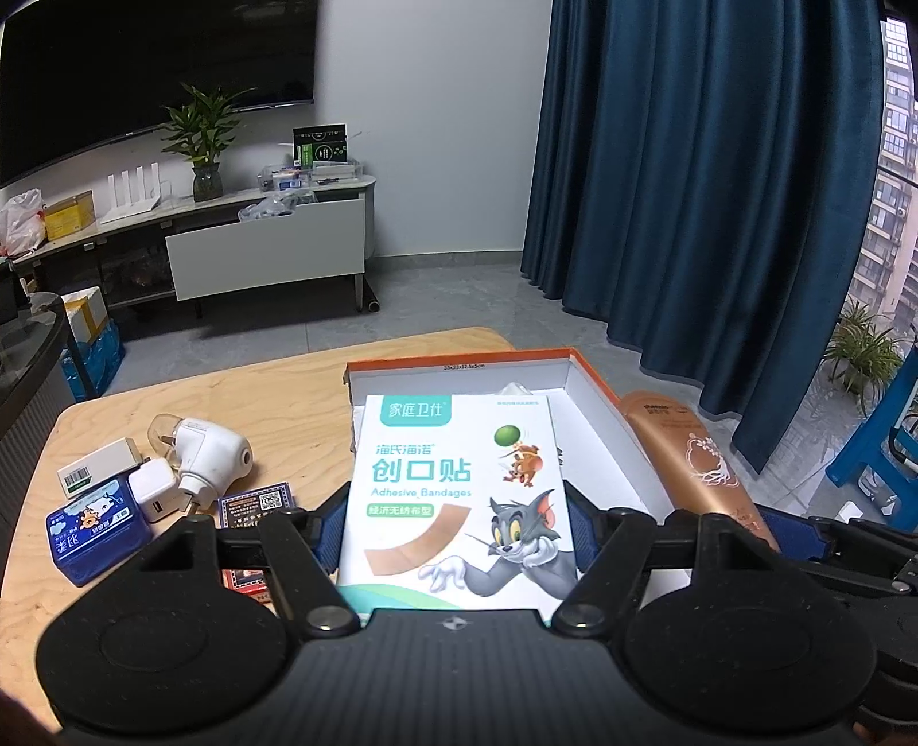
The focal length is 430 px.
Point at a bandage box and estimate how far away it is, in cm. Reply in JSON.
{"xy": [459, 494], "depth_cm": 12.7}
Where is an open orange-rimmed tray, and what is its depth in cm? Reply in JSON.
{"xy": [597, 414], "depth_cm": 38.9}
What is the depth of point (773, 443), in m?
0.796
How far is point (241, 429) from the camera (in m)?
0.369
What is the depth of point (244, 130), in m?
1.222
